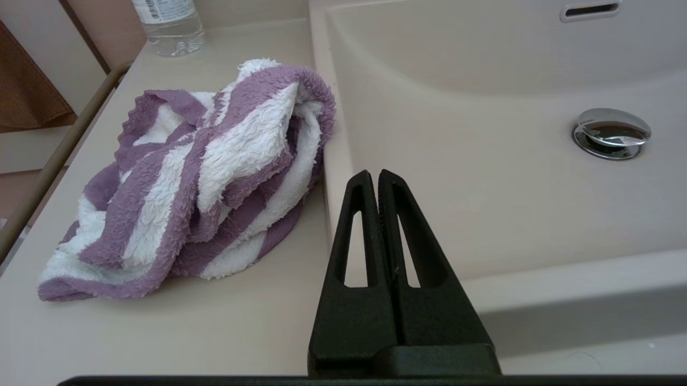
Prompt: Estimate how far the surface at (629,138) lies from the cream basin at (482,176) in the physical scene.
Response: About 155 mm

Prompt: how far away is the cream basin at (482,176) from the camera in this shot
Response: About 324 mm

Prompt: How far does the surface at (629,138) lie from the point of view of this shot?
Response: About 336 mm

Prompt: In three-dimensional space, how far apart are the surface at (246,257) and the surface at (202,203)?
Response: About 63 mm

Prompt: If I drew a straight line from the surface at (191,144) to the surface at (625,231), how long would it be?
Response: About 320 mm

